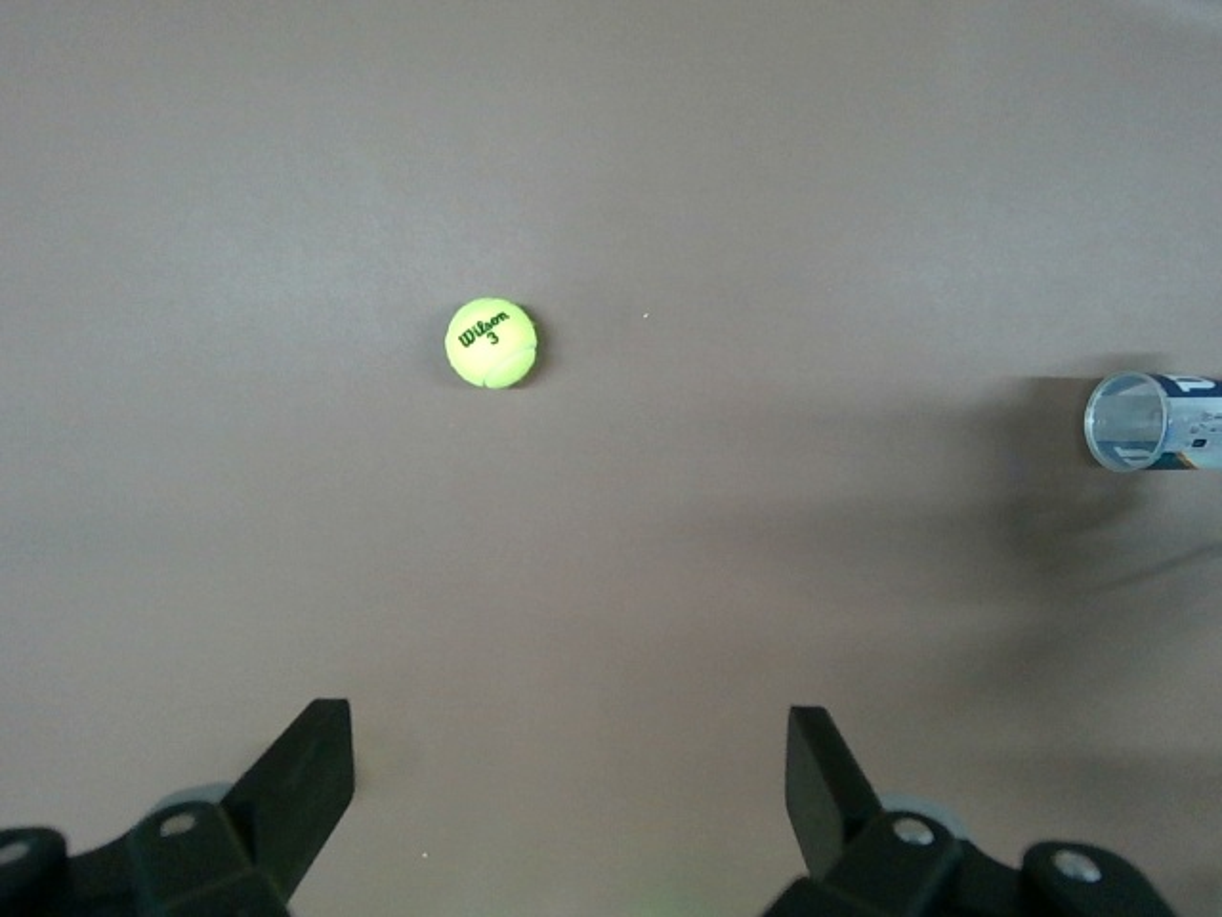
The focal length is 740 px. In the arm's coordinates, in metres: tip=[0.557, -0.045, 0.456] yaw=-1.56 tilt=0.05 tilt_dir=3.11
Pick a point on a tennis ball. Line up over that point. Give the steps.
Tennis ball: at (489, 339)
Where the gripper would land: (606, 467)
Offset right in the image: about -0.083 m
Offset up in the image: about 0.105 m
Image right, in the arm's axes = (cos(yaw), sin(yaw)) = (cos(-1.56), sin(-1.56)) = (0.011, -1.000)
Image up, in the arm's axes = (-sin(yaw), cos(yaw)) = (1.000, 0.011)
Move = offset right * image right + offset up * image up = -0.083 * (0.011, -1.000) + 0.105 * (1.000, 0.011) = (0.104, 0.084) m
Goal = tip + move = (0.557, -0.045) + (0.104, 0.084) = (0.661, 0.039) m
Length of the move = sqrt(0.104^2 + 0.084^2) = 0.134 m
Lined up already (within 0.02 m)? 0.134 >= 0.02, so no
